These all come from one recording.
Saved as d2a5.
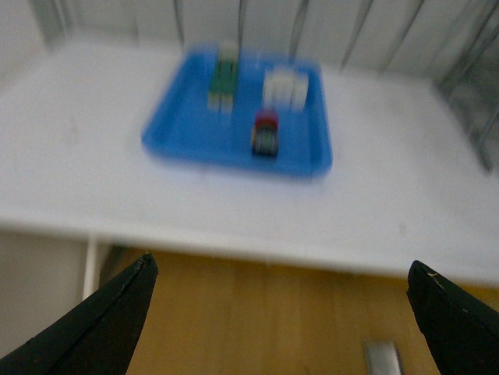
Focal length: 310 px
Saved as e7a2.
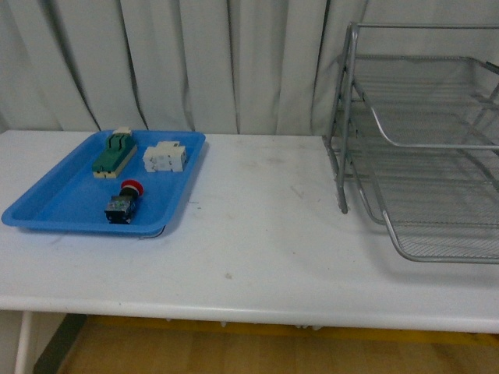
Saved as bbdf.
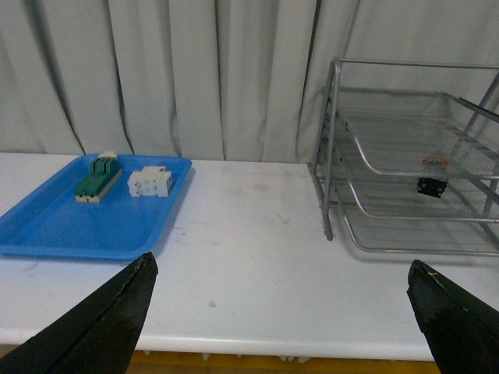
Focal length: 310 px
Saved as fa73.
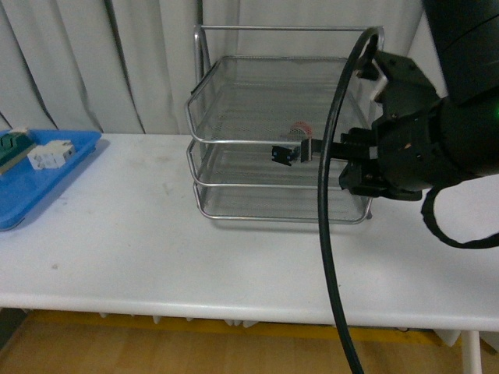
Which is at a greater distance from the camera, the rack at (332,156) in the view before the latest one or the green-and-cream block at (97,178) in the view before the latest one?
The green-and-cream block
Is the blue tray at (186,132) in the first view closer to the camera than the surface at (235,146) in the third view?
Yes
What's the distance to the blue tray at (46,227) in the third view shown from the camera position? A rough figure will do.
About 53 cm
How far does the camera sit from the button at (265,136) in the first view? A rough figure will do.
About 44 cm
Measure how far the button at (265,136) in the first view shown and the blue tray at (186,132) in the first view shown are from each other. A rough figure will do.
About 13 cm
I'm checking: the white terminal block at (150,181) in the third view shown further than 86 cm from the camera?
No
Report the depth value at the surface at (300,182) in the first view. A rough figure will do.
About 44 cm
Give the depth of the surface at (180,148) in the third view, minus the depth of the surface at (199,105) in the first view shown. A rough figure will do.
21 cm
